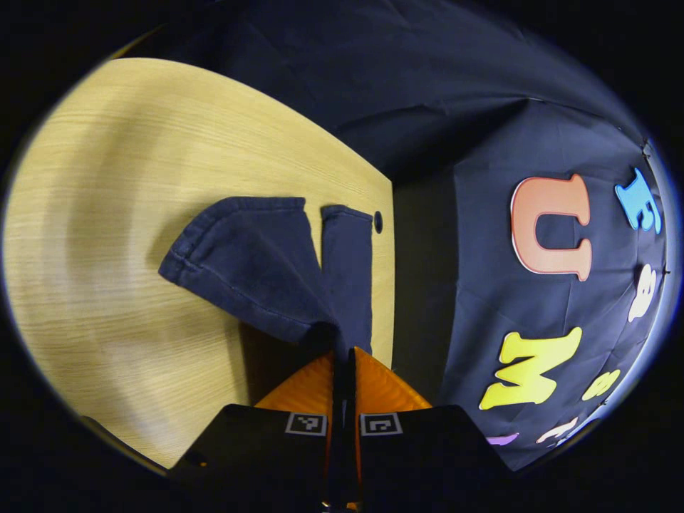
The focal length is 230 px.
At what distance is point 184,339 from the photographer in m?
0.130

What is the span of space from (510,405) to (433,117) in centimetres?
106.6

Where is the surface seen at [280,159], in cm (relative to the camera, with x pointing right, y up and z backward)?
(-6.8, 12.1, -22.4)

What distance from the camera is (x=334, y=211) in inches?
12.51

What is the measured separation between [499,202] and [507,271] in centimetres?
20.3

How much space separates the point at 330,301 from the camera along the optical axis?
12.46 inches

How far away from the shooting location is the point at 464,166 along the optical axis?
0.495 m

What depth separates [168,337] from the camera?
0.118 metres

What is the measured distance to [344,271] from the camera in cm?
35.4

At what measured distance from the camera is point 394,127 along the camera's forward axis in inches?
21.26

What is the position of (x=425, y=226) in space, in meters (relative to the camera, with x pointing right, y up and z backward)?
(0.221, 0.093, -0.576)

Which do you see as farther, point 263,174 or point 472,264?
point 472,264

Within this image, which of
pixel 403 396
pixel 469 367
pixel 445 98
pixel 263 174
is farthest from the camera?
pixel 469 367

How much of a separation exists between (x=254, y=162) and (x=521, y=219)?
0.600 m

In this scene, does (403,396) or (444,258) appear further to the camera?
(444,258)

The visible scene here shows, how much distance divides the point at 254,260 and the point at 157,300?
0.085 m

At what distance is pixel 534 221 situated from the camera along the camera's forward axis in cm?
42.6

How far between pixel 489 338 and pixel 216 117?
758 millimetres

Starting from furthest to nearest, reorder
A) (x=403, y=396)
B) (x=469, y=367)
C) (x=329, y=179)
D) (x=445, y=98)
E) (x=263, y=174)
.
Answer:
(x=469, y=367) > (x=445, y=98) > (x=329, y=179) > (x=263, y=174) > (x=403, y=396)

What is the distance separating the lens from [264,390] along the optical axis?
7.69 inches

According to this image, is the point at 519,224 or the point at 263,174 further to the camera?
the point at 519,224

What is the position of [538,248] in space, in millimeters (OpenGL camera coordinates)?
(508, 28, -430)

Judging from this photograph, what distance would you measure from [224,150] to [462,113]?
622 mm
